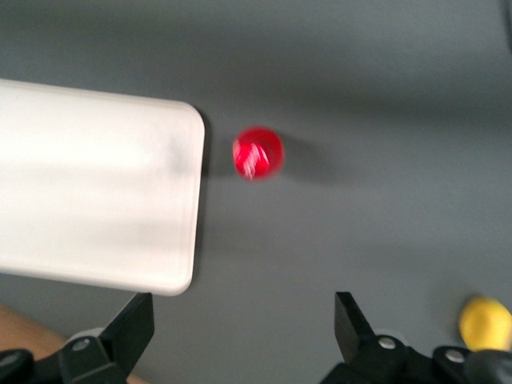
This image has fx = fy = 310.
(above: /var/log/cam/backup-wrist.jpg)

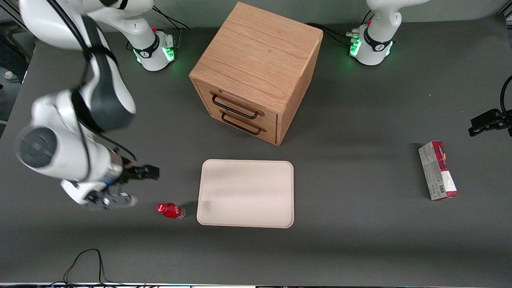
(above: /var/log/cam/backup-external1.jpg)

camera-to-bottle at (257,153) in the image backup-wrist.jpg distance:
30 cm.
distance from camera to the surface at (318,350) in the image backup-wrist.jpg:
46 cm.
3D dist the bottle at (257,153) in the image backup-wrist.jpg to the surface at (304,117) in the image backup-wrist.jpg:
12 cm.
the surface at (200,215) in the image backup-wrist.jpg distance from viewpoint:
42 cm.
